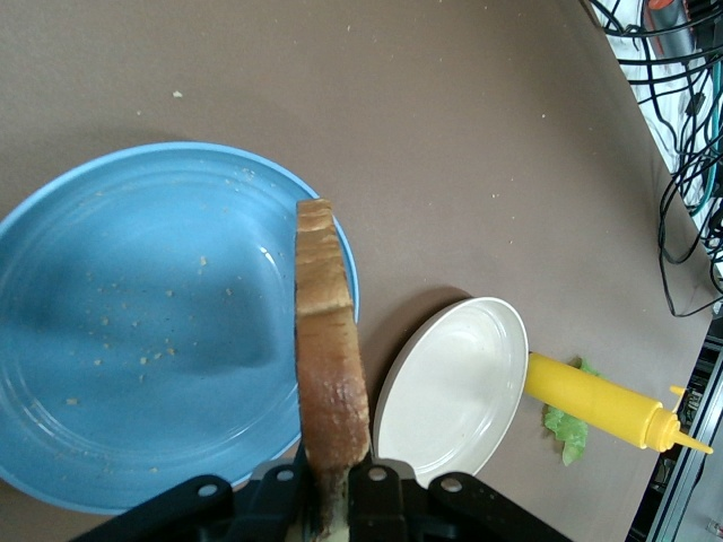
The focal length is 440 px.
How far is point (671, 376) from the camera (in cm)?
93.6
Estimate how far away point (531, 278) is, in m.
0.47
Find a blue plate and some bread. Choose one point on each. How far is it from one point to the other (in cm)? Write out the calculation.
Blue plate: pixel (149, 377), depth ≈ 23.6 cm
Bread: pixel (330, 372), depth ≈ 11.4 cm
Offset in the image plane ≈ 11.2 cm
Depth offset = 23.6 - 11.4 = 12.2 cm
Distance = √(offset in the image plane² + depth offset²) = √(11.2² + 12.2²) = 16.6 cm
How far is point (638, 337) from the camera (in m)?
0.74
